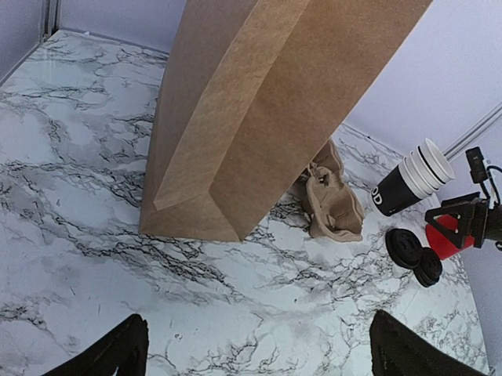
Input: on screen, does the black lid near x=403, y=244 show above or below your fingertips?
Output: above
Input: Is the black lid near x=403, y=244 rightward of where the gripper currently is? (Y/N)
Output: Y
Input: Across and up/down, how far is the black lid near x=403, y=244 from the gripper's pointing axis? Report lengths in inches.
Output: 10.7in to the right and 7.1in down
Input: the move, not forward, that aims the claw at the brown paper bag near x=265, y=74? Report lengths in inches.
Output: 0.2in to the right and 3.6in up
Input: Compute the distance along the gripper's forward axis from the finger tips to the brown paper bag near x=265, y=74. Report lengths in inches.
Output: 4.8in
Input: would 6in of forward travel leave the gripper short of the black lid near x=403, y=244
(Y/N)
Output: Y
